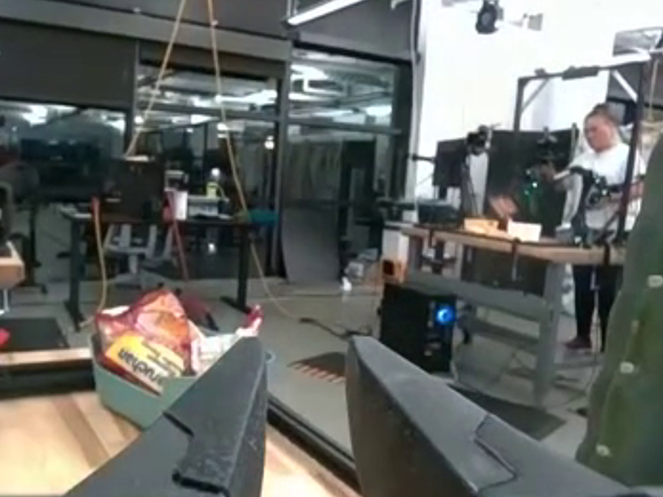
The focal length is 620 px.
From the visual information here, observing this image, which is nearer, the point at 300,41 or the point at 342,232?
the point at 300,41

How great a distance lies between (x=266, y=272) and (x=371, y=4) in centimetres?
254.6

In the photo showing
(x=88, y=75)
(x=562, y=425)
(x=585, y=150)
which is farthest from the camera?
(x=88, y=75)

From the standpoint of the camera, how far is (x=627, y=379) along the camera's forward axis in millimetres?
222

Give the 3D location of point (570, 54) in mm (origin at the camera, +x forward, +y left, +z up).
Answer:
(4914, -1761, 1444)

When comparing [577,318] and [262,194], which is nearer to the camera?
[577,318]

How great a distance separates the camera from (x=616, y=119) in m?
3.619

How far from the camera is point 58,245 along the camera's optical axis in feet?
15.970

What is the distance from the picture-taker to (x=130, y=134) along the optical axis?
471.6 centimetres

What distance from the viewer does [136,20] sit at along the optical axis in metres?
4.701

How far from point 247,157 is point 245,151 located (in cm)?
5.1

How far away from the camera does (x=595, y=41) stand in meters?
4.785

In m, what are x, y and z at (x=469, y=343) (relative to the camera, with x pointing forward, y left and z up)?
(4.221, -0.887, -0.623)

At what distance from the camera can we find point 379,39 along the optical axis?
5.678m

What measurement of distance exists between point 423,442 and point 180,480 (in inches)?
1.08

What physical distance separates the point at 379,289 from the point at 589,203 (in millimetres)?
2665

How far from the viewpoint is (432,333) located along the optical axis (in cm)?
368.5

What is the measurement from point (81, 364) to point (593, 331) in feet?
11.608

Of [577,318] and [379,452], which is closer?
[379,452]

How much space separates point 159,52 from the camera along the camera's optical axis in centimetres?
481.2

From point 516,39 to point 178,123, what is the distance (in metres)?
2.814

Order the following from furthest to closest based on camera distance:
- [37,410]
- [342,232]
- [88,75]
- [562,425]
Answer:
[342,232]
[88,75]
[562,425]
[37,410]

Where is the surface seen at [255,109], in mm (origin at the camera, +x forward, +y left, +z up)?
(5311, 661, 1175)
